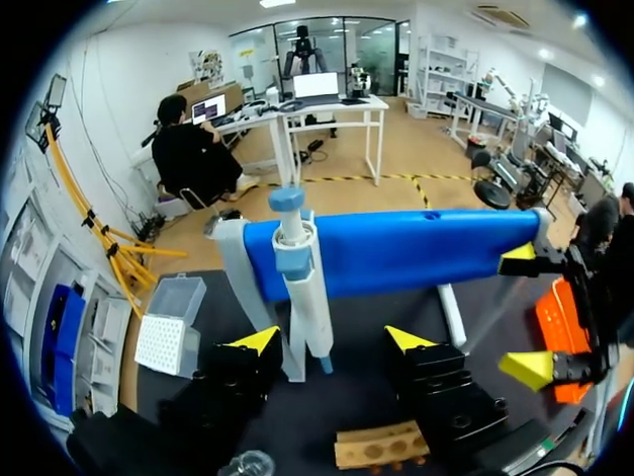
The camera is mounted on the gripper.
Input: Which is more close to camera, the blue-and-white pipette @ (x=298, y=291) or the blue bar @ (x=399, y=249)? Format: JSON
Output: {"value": "blue-and-white pipette"}
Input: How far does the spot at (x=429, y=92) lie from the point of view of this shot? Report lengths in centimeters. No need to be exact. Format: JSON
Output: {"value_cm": 296}
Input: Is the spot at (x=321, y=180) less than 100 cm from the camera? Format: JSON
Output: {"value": false}
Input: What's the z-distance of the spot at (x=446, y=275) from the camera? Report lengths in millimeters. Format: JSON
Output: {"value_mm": 155}
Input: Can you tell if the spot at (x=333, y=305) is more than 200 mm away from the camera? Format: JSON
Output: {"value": true}
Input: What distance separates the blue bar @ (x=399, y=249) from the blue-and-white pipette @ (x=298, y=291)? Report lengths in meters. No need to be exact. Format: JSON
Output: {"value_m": 0.08}
